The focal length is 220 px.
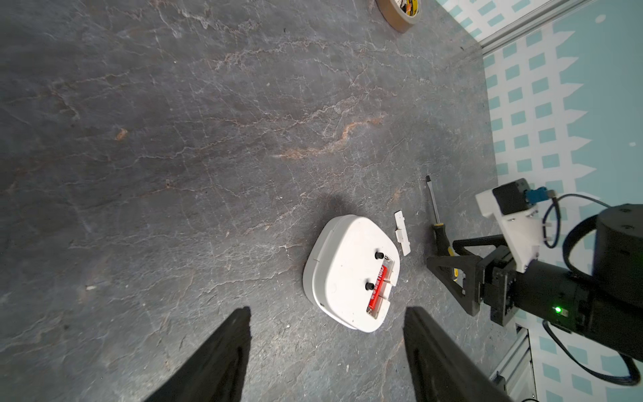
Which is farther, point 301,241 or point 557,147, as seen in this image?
point 557,147

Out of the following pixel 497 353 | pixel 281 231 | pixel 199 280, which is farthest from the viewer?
pixel 497 353

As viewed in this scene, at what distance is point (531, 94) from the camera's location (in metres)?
0.583

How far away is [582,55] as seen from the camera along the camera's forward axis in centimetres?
51.5

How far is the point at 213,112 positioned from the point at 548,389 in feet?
2.962

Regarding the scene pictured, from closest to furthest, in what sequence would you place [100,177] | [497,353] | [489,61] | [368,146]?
[100,177] < [368,146] < [497,353] < [489,61]

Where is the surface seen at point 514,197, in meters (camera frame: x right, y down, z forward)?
(0.215, 0.003, 0.253)

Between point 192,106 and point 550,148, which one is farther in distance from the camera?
point 550,148

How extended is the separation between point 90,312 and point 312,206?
0.168m

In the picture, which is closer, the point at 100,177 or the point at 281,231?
the point at 100,177

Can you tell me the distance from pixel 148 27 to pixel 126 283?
166 millimetres

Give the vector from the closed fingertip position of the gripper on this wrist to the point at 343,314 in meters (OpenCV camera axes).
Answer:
(0.016, 0.045, 0.096)

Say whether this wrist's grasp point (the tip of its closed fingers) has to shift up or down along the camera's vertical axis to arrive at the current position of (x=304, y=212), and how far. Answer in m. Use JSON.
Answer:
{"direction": "up", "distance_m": 0.034}

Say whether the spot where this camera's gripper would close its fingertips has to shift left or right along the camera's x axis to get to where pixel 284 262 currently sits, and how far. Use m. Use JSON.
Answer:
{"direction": "left", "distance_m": 0.036}

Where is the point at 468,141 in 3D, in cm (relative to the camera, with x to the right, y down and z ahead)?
(31.3, -10.9, 48.6)

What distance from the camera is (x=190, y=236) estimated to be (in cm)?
16.4

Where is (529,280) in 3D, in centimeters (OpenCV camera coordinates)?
(23.5, 9.1, 25.6)

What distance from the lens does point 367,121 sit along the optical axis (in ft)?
0.967

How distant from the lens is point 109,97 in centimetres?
14.4

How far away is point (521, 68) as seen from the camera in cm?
60.1

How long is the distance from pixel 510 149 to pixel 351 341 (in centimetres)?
66.6

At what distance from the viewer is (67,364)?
124mm

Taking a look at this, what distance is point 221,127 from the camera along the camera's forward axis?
0.602ft

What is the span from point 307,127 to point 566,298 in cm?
31.7

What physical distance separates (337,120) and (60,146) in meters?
0.220

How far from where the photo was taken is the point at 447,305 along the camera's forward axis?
0.365 meters

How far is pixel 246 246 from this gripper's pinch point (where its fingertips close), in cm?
11.2
